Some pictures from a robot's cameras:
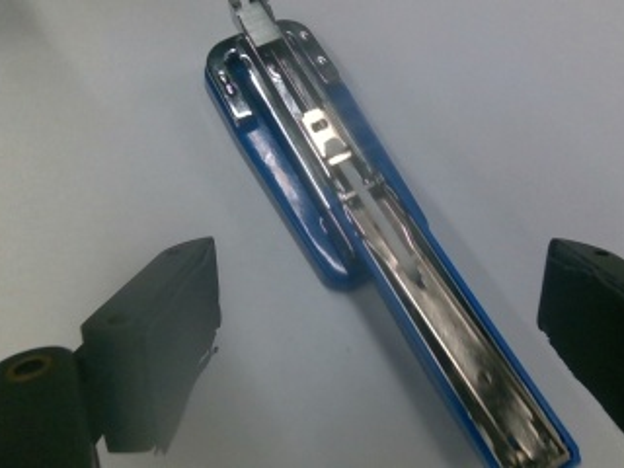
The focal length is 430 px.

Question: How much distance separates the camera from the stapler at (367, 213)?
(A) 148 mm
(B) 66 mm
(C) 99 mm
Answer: A

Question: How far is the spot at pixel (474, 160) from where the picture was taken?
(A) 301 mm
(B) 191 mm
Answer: B

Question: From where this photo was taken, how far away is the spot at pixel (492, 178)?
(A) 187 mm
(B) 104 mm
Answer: A

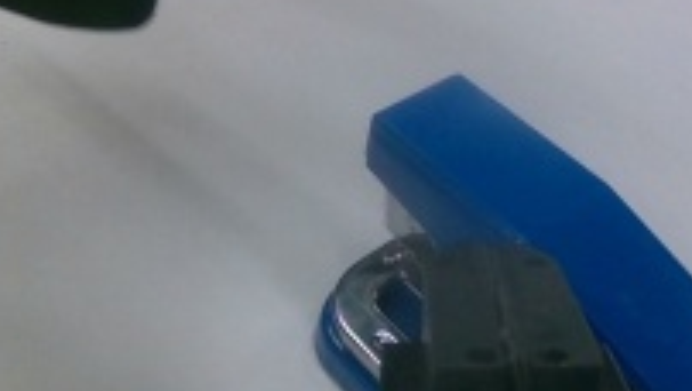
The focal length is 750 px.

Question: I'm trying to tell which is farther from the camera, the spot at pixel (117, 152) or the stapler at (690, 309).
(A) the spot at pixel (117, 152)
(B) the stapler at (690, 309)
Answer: A

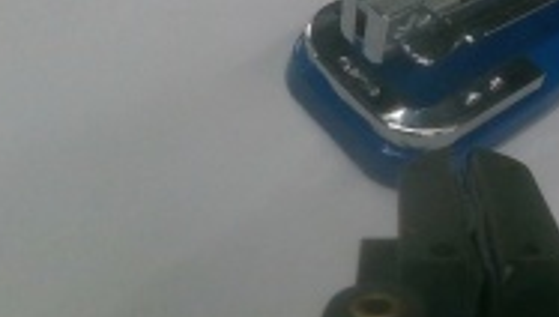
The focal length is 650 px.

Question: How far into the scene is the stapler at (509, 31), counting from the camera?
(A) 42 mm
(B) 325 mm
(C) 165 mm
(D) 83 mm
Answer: C

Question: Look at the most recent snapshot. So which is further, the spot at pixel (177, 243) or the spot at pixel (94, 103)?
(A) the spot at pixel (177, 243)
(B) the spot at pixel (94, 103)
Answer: B

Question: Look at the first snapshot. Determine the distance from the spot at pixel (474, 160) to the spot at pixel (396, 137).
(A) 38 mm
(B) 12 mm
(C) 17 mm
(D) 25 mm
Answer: A

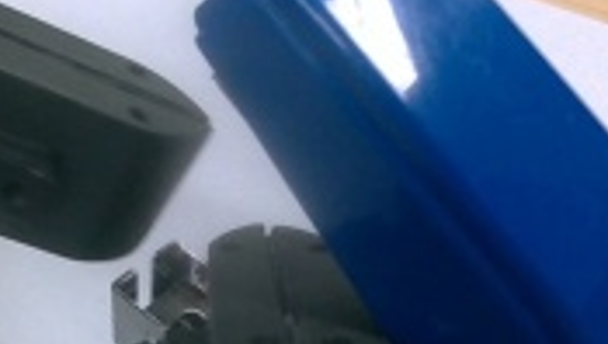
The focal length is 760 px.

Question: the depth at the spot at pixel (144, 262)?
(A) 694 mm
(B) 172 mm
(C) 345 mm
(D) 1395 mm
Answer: B

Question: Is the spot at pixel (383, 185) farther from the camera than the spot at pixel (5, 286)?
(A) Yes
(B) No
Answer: B

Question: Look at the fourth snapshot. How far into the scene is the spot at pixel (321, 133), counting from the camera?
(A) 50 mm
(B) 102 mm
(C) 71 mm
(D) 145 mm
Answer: C

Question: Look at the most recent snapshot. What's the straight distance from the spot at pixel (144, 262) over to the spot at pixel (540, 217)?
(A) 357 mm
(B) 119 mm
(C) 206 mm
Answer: B

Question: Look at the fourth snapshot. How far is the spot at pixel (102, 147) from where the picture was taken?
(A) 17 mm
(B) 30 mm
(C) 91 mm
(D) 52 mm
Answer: C

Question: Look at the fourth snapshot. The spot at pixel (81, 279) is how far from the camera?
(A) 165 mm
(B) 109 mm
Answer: A

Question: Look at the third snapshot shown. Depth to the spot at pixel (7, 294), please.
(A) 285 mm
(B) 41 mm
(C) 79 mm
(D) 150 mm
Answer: D

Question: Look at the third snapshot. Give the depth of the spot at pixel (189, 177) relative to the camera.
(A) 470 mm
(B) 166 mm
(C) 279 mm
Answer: B

